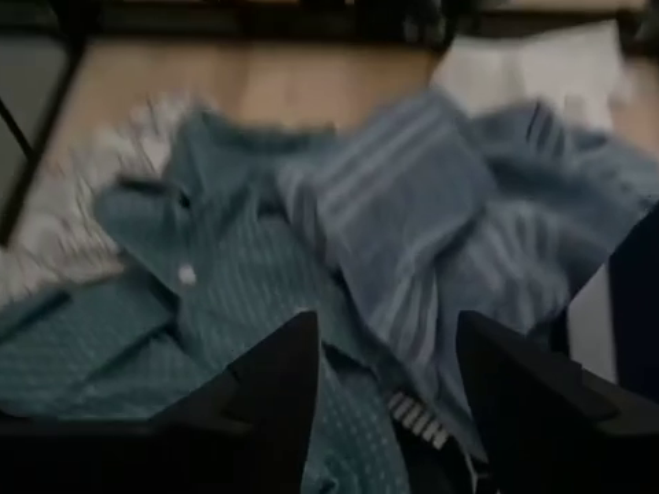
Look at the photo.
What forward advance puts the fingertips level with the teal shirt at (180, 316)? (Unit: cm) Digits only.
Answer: 17.6
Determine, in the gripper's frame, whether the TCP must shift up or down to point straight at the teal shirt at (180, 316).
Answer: down
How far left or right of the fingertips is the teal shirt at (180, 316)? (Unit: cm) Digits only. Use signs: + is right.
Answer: -12.6
